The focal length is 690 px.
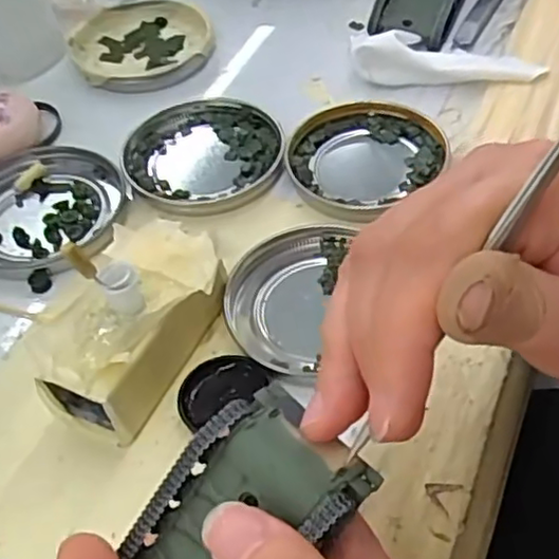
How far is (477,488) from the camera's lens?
235 millimetres

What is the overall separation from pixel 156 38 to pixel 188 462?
13.01 inches

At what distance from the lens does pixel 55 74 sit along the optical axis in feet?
1.375

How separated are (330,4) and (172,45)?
105 mm

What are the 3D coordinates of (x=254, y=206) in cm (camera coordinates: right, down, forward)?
(-1.1, -3.4, 34.2)

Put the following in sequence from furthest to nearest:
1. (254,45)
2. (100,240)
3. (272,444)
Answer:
(254,45) > (100,240) > (272,444)

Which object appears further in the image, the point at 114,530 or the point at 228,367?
the point at 228,367

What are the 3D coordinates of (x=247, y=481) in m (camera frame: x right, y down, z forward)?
(-0.008, 0.052, 0.178)

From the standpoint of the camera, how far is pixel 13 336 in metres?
0.304

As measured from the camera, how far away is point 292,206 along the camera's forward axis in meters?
0.340

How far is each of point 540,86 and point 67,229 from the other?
25.4 cm

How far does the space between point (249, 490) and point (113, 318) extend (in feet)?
0.352

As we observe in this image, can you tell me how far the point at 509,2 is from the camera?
437 mm

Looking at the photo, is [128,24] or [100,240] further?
[128,24]

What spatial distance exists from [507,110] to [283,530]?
279 millimetres

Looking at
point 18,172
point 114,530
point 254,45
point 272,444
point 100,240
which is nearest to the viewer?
point 272,444

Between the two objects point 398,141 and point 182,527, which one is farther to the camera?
point 398,141

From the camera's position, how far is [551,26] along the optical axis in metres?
0.401

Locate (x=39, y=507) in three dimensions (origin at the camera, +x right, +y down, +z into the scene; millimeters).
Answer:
(-84, 82, 255)

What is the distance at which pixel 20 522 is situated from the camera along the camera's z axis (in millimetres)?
251

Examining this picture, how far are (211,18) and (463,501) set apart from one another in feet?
1.066

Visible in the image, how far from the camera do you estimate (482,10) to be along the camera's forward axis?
0.428 m

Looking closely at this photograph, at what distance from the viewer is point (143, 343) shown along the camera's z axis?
0.255 meters
